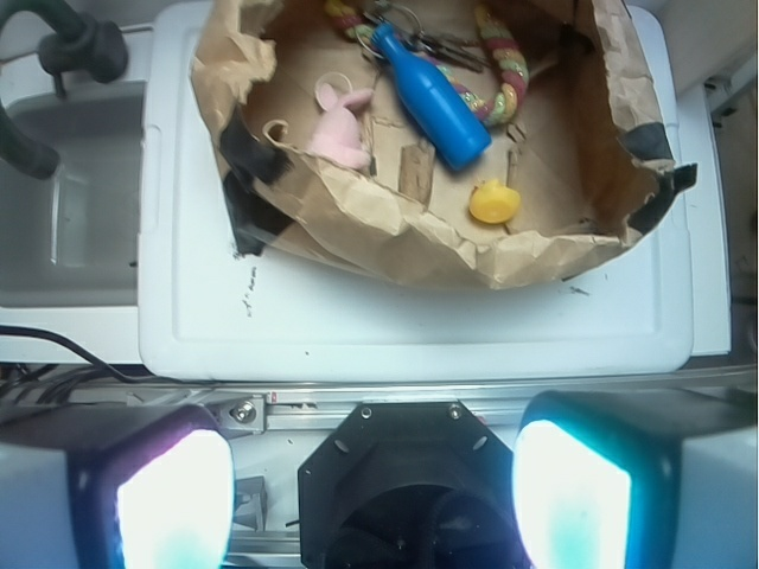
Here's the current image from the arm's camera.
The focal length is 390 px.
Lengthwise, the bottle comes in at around 11.1 cm.
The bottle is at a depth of 25.8 cm.
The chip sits 27.6 cm from the camera.
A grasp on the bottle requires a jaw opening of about 3.2 cm.
